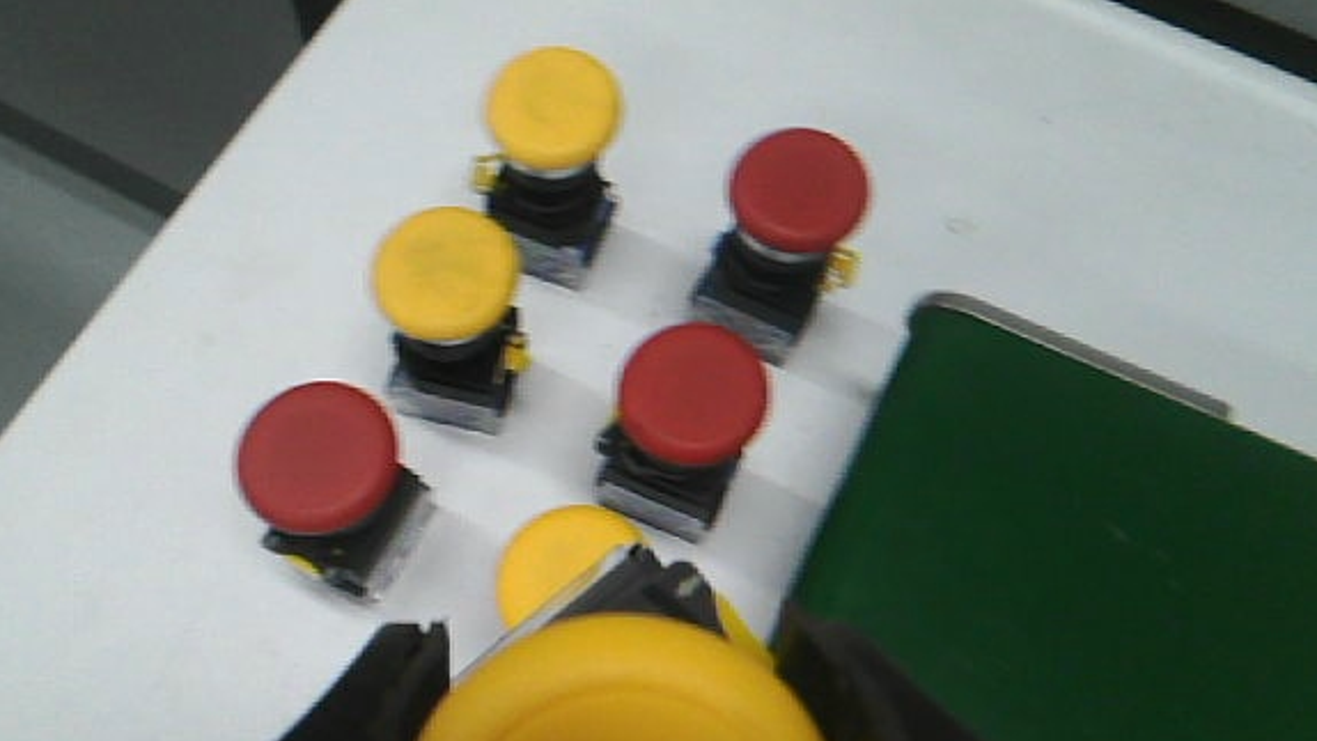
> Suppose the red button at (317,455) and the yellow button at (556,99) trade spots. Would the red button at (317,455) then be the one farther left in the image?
No
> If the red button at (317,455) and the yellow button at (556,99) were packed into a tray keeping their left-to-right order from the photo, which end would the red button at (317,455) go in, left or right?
Left
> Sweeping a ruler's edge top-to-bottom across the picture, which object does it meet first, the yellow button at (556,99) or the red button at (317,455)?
The yellow button
